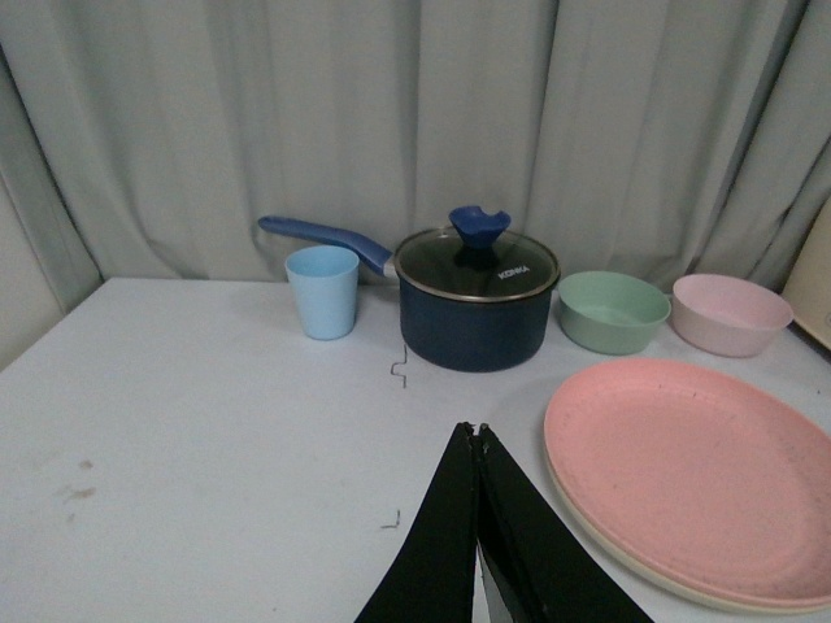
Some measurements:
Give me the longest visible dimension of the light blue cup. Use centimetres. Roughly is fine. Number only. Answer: 10
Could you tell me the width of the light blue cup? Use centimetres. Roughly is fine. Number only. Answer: 6
